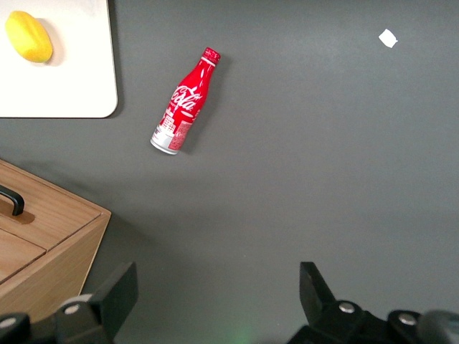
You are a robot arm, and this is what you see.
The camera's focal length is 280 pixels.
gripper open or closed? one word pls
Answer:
open
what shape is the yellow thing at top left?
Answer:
oval, like a lemon
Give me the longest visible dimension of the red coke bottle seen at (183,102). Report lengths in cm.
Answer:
about 18.5 centimeters
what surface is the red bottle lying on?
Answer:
a plain grey surface
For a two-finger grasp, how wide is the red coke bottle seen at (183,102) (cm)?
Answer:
about 5.1 centimeters
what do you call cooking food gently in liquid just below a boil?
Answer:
simmering
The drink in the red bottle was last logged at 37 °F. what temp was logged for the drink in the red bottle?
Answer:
37 °F
